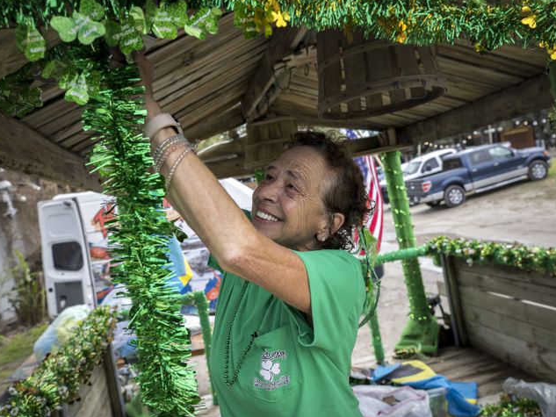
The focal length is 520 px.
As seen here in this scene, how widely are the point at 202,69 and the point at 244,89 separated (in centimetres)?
150

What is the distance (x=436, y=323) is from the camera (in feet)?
18.9

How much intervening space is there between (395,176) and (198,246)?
4.61m

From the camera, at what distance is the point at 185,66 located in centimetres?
270

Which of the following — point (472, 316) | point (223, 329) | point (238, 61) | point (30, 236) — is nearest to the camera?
point (223, 329)

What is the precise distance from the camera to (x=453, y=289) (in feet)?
18.8

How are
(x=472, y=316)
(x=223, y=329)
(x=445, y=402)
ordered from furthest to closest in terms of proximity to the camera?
(x=472, y=316) > (x=445, y=402) > (x=223, y=329)

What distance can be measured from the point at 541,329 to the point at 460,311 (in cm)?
130

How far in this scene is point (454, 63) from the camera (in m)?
3.55

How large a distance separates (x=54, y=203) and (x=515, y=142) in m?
22.8

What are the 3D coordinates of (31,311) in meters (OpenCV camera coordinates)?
(-5.34, 2.22, 11.29)

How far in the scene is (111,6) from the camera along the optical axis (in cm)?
101

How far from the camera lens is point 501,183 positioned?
1872 cm

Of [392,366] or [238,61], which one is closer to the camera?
[238,61]

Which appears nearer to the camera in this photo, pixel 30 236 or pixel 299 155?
pixel 299 155

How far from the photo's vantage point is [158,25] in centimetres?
103

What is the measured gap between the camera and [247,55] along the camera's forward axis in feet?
11.1

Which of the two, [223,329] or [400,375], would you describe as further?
[400,375]

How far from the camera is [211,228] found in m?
1.06

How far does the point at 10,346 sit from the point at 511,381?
900 centimetres

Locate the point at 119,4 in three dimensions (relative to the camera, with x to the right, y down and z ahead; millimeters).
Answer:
(-309, -396, 1014)

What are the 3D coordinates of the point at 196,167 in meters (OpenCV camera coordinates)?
(-0.17, -0.09, 1.08)

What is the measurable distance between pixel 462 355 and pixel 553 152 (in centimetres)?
2179
